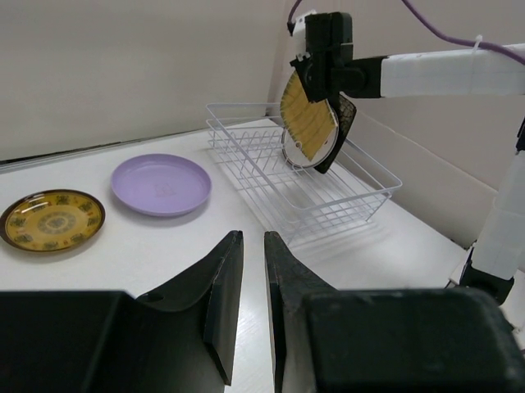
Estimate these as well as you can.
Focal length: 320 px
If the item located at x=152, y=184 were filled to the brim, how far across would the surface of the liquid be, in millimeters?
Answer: 181
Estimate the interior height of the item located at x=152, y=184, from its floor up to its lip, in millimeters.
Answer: 16
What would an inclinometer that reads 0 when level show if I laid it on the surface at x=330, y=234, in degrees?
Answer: 0
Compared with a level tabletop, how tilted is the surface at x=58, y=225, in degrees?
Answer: 1
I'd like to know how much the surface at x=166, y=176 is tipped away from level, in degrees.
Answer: 1
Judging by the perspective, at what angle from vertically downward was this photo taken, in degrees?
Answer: 53
